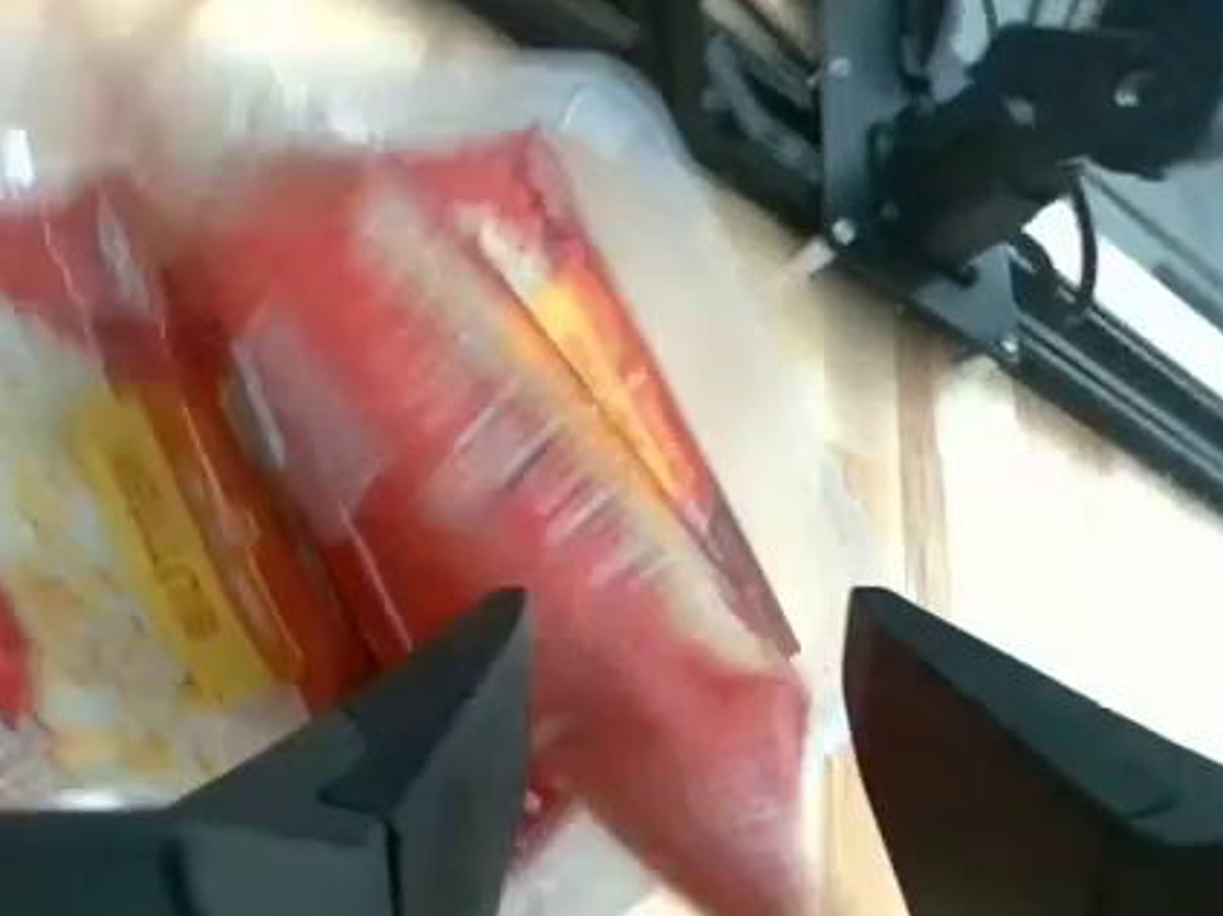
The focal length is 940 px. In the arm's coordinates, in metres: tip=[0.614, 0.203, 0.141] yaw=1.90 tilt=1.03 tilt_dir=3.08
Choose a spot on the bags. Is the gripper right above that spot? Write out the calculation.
Bags: pixel (102, 495)
Where the gripper would land: (390, 784)
Offset right in the picture ≈ -0.062 m
Offset up in the picture ≈ 0.042 m
Picture right, in the arm's axes = (cos(yaw), sin(yaw)) = (cos(1.90), sin(1.90)) = (-0.323, 0.946)
Picture up, in the arm's axes = (-sin(yaw), cos(yaw)) = (-0.946, -0.323)
Move = offset right · picture right + offset up · picture up = -0.062 · (-0.323, 0.946) + 0.042 · (-0.946, -0.323) = (-0.020, -0.072) m
Goal = tip + move = (0.614, 0.203) + (-0.020, -0.072) = (0.594, 0.131) m
Length of the move = √((-0.020)² + (-0.072)²) = 0.075 m
Lined up (within 0.02 m)? 0.075 ≥ 0.02, so no
